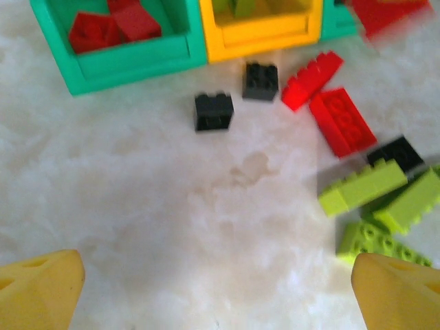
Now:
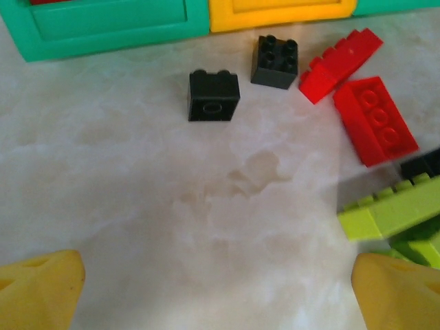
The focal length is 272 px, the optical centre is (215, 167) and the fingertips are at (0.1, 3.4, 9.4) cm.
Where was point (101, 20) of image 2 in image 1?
[126, 61]
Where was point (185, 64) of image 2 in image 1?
[190, 88]
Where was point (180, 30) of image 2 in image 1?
[184, 63]
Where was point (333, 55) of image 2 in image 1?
[305, 73]
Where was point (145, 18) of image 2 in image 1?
[158, 56]
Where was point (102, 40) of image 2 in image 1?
[127, 76]
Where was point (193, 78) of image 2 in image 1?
[198, 99]
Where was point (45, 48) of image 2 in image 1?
[86, 85]
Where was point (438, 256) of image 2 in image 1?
[394, 222]
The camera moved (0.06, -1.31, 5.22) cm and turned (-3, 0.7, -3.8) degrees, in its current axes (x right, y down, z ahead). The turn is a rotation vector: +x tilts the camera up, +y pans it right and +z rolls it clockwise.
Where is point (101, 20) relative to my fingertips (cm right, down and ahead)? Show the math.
Same point in image 1: (126, 61)
Lens distortion: small
Without the rotation = (126, 61) rotated by (3, -0.7, 3.8) degrees = (128, 38)
Parallax in x = 128 - 101 = 27 px
Pixels from centre = 128 - 215 = -87 px
Depth = (focal length * move right - pixels from centre * move ahead) / parallax = (272 * 0.06 - (-87) * 5.22) / 27 = (16.32 - (-454.14)) / 27 = 470.46 / 27 = 17.4 cm
Right of the camera ~ -7.4 cm
Down from the camera ~ -9.6 cm
Offset = (right, down, depth) - fingertips = (-7.4, -9.6, 17.4) - (0.1, 3.4, 9.4) = (-7.5, -13.0, 8.0) cm
Between the fingers? no
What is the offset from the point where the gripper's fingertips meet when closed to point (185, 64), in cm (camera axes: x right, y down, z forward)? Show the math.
Same point in image 1: (190, 88)
Lens distortion: small
Without the rotation = (190, 88) rotated by (3, -0.7, 3.8) degrees = (192, 71)
Parallax in x = 192 - 185 = 7 px, too small to triangulate
Depth by eye ~ 21.1 cm
Right of the camera = (x - centre x) * depth / focal length = (185 - 215) * 21.1 / 272 = -2.3 cm
Down from the camera = (y - centre y) * depth / focal length = (64 - 167) * 21.1 / 272 = -8.0 cm
Offset = (right, down, depth) - fingertips = (-2.3, -8.0, 21.1) - (0.1, 3.4, 9.4) = (-2.4, -11.4, 11.7) cm
Between the fingers? no
